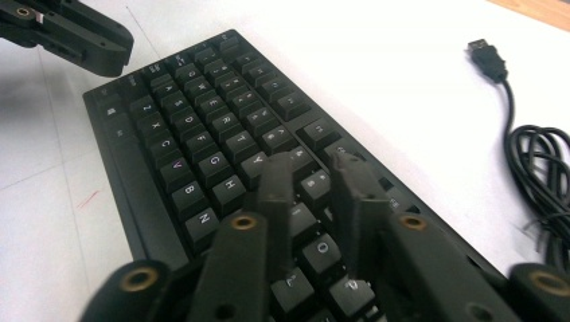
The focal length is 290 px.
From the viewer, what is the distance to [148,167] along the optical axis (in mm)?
162

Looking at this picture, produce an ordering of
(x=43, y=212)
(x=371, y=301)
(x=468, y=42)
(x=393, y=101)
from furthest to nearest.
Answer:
(x=468, y=42) > (x=393, y=101) > (x=43, y=212) > (x=371, y=301)

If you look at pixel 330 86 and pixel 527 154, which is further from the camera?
pixel 330 86

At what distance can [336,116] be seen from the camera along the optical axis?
0.653 feet

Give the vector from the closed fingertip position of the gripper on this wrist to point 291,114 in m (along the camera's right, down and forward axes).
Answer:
(-0.005, -0.034, 0.063)

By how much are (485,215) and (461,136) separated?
55 mm

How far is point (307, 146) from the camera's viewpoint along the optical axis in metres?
0.164

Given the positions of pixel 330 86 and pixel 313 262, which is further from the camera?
pixel 330 86

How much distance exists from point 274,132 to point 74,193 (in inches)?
5.01

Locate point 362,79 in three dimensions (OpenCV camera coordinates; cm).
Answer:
(5.9, -6.1, 22.0)

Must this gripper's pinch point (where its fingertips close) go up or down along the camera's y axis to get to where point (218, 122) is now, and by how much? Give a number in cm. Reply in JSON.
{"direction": "up", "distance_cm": 2.9}

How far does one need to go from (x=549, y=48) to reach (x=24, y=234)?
0.383 meters

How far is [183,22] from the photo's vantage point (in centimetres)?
28.7

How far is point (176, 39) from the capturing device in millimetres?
270

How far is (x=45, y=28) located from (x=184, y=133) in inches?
3.63

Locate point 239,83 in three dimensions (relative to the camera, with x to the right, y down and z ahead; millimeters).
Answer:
(-30, -51, 194)

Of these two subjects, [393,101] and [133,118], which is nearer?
[133,118]

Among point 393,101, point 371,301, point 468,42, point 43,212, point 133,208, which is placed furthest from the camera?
point 468,42

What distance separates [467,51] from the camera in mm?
234

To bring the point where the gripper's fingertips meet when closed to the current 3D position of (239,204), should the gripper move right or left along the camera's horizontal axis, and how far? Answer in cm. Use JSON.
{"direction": "left", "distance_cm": 3.1}

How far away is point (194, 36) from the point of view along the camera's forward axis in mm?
271

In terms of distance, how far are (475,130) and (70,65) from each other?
1.065 ft

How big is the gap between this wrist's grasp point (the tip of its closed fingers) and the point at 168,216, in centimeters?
7.5

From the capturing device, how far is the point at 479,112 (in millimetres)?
195

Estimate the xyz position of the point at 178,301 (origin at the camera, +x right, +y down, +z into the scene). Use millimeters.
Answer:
(-22, 30, 61)

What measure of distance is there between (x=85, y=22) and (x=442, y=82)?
0.793ft

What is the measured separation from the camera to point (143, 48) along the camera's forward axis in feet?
0.864
